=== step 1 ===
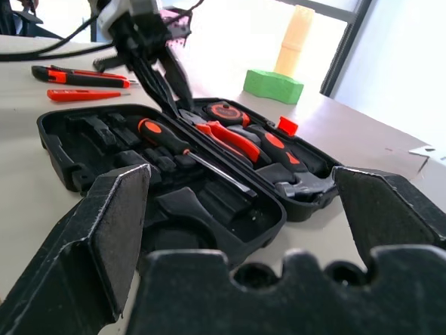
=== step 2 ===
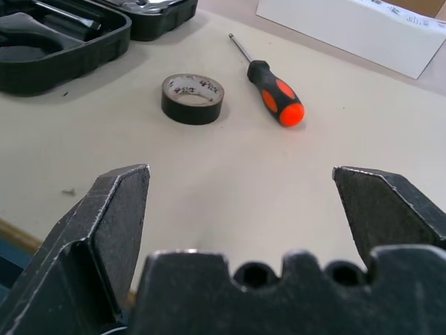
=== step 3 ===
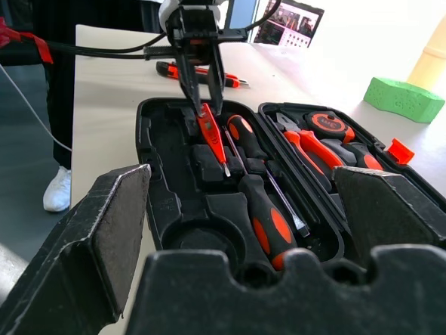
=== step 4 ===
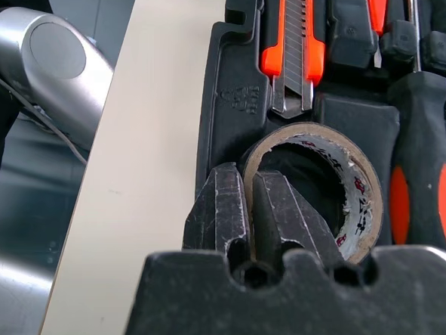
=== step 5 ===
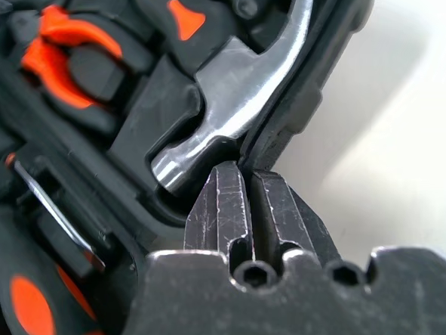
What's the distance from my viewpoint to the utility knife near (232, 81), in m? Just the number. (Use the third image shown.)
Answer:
0.553
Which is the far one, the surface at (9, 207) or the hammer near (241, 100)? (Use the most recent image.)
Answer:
surface at (9, 207)
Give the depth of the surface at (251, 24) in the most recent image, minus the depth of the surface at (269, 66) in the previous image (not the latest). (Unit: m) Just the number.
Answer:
-0.034
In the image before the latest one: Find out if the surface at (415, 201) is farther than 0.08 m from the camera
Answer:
yes
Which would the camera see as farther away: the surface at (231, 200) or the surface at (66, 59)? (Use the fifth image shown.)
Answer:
surface at (66, 59)
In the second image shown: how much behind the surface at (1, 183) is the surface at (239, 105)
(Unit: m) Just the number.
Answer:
0.113
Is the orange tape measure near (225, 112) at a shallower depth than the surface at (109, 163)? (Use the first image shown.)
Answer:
no
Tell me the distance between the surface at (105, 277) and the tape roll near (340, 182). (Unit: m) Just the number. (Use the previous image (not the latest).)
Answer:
0.120
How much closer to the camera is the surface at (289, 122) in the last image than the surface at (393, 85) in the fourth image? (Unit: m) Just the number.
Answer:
0.050
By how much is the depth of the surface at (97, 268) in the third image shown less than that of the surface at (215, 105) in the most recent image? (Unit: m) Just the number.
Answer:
0.035
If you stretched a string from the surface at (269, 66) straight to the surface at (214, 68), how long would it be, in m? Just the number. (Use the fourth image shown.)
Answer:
0.025
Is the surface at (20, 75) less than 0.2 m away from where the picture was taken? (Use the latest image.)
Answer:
yes
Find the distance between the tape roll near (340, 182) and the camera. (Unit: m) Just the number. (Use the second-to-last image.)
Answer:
0.125
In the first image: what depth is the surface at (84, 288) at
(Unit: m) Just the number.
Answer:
0.061
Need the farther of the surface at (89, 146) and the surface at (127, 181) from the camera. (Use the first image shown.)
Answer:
surface at (89, 146)
